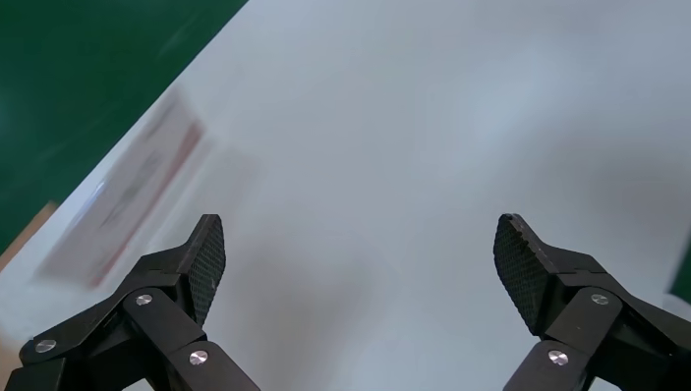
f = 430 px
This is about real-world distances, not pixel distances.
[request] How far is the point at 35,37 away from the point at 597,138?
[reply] about 61.4 centimeters
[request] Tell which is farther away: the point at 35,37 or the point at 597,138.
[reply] the point at 597,138
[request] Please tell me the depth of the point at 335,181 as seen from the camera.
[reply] about 43.5 centimeters
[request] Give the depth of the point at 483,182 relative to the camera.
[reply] about 46.4 centimeters
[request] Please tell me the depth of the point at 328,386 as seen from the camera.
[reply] about 38.6 centimeters
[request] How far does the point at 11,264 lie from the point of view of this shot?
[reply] about 35.9 centimeters
